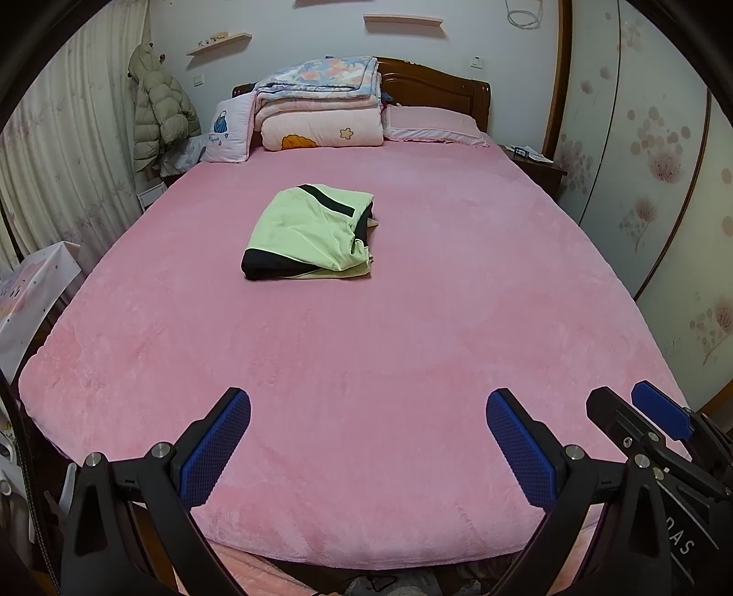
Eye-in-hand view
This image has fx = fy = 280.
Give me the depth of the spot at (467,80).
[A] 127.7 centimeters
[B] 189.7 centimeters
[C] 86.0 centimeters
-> A
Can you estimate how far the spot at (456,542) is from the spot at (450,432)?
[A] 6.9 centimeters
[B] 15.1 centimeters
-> B
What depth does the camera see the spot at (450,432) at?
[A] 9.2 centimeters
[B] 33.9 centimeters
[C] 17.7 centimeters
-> B
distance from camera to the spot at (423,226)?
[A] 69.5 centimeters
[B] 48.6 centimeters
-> A
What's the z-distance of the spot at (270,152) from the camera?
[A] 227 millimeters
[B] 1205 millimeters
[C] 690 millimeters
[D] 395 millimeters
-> B
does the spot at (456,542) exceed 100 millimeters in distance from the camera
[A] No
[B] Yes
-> B
